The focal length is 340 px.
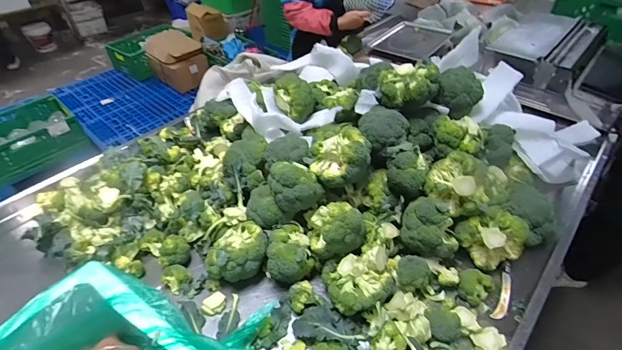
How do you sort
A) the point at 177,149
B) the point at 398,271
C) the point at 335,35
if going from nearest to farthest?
the point at 398,271
the point at 177,149
the point at 335,35

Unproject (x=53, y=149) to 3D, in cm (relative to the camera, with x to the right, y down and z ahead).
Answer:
(-178.5, -17.9, 236.3)

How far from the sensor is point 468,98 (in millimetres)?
845

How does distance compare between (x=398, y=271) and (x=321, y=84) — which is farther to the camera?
(x=321, y=84)

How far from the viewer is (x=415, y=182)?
73.8cm

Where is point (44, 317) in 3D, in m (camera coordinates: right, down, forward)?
(-0.353, 0.189, 0.452)

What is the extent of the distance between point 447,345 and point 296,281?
11.92 inches

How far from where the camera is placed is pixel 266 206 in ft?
2.506

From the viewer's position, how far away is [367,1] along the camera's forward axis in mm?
1477

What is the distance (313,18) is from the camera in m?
1.487

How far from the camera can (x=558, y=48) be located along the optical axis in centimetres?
126.2

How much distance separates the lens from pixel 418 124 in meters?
0.846

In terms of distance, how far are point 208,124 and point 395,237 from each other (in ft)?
2.407

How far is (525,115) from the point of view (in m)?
0.916

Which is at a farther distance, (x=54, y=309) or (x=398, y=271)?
(x=398, y=271)

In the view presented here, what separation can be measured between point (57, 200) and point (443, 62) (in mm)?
1142

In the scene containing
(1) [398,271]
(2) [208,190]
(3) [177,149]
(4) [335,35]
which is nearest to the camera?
(1) [398,271]

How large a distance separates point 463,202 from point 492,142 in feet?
0.663

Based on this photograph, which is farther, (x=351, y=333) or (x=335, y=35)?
(x=335, y=35)

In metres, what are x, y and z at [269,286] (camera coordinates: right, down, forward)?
(-0.092, 0.244, 0.744)

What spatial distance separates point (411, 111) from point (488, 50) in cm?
76.8

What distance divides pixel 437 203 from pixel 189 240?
568 mm

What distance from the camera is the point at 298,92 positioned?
0.909 meters
